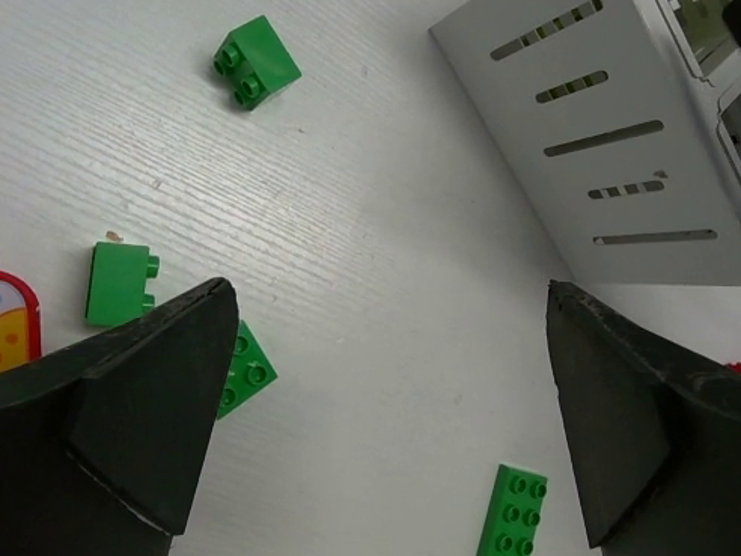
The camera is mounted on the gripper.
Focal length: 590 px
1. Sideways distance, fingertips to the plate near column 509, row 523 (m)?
right: 0.063
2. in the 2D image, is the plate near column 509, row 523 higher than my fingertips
no
